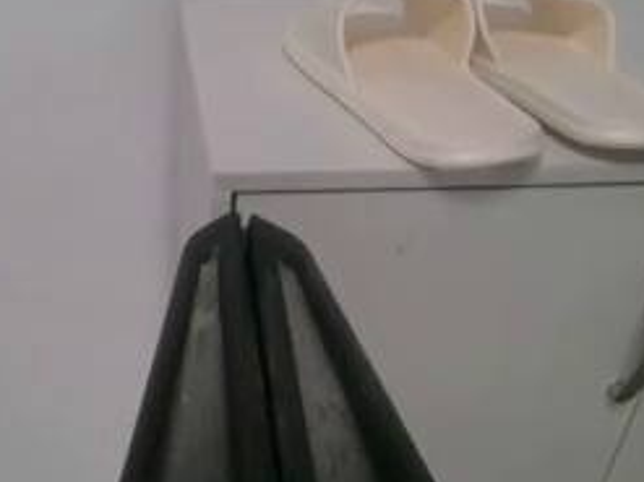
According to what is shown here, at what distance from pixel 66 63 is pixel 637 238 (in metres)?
0.331

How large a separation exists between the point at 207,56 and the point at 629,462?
0.964 ft

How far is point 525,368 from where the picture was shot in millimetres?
402

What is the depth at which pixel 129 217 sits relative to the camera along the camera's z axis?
0.570 m

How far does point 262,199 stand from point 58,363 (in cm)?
36.9

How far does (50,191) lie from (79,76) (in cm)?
8.2

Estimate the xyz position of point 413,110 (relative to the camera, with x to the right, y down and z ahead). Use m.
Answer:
(0.033, -0.051, 0.348)

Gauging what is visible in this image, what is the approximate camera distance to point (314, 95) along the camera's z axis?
377mm

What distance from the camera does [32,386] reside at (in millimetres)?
629

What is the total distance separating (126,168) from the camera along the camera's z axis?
21.65 inches

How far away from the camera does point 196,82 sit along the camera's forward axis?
379mm

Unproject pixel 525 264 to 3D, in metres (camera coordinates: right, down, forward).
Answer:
(0.080, 0.010, 0.367)

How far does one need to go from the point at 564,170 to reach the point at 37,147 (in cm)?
33.0

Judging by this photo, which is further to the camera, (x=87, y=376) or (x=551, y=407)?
(x=87, y=376)

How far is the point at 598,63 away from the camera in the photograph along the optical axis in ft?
1.336

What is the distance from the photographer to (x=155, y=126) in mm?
539

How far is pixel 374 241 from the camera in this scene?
340mm

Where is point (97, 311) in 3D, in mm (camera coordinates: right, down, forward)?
(-165, 51, 604)

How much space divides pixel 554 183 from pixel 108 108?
29.1cm
